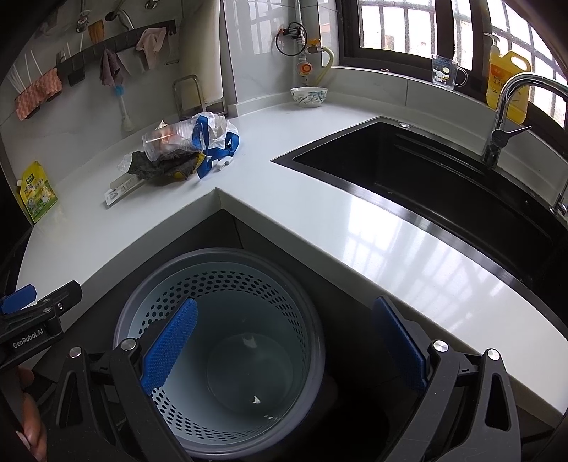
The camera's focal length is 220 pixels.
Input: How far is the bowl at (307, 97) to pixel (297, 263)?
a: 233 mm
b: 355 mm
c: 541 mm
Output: c
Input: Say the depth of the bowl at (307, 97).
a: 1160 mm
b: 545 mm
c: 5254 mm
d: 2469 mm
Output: b
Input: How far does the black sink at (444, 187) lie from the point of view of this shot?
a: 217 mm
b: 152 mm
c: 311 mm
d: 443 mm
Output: d
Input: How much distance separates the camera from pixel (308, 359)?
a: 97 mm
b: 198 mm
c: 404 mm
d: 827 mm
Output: b
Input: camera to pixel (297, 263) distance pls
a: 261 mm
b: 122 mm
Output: a
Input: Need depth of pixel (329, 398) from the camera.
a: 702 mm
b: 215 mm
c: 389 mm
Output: c
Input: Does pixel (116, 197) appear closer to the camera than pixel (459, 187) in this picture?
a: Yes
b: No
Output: a
